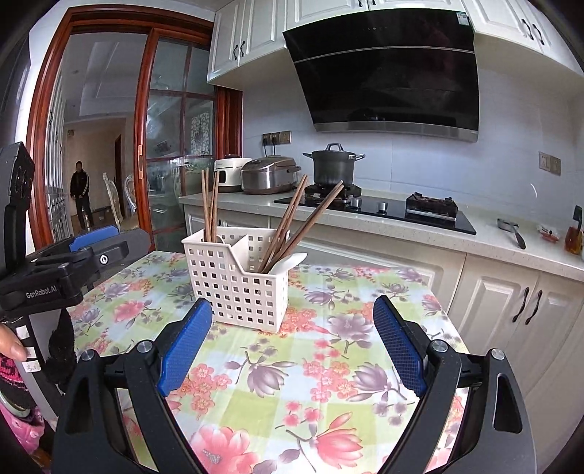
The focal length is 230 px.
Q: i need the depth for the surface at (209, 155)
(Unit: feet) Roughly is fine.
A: 5 ft
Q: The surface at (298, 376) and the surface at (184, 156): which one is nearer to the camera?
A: The surface at (298, 376)
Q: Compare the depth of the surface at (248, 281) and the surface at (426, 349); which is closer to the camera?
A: The surface at (426, 349)
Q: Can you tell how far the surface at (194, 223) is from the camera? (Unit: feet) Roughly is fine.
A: 4 ft
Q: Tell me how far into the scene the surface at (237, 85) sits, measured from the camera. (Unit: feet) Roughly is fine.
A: 4 ft
